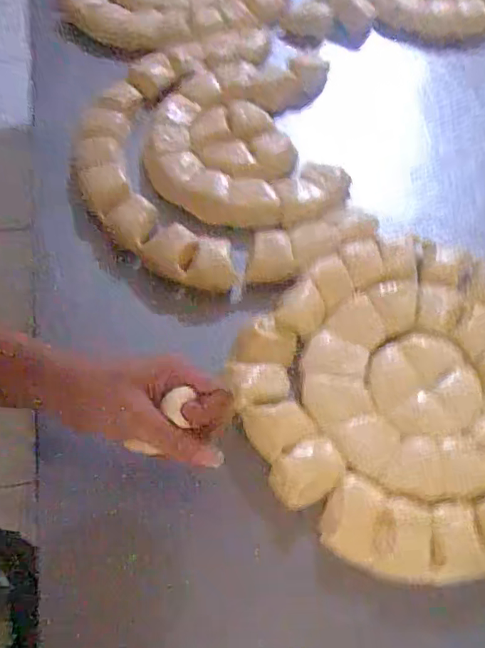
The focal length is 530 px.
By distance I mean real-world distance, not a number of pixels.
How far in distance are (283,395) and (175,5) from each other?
20.24 inches

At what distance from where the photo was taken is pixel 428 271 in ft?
1.529

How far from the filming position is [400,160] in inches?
32.32

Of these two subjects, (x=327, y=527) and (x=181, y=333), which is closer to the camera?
(x=327, y=527)

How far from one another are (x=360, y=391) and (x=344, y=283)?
0.098 m

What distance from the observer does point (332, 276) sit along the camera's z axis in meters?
0.460

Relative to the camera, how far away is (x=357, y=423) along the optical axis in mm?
400

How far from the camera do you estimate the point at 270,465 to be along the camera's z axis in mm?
382

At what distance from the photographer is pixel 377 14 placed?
25.58 inches

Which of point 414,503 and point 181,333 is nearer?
point 414,503

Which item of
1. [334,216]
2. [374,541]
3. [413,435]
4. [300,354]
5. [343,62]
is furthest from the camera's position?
[343,62]

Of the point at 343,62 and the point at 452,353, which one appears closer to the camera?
the point at 452,353

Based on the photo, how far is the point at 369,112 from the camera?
2.476 feet

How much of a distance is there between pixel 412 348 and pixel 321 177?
0.636ft

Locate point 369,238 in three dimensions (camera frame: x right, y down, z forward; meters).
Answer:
(0.111, -0.073, 0.482)

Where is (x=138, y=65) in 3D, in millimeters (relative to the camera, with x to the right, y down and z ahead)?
(-113, -275, 604)

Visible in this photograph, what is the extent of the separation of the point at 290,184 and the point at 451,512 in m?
0.321

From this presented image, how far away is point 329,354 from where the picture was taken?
1.411 feet

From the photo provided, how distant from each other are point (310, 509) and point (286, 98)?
1.441ft

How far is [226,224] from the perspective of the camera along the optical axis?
1.678 ft

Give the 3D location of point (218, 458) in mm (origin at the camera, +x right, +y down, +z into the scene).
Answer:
(-15, 83, 318)

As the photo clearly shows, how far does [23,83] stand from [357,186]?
49.6cm

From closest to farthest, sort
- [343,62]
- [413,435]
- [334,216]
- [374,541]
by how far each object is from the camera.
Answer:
[374,541]
[413,435]
[334,216]
[343,62]
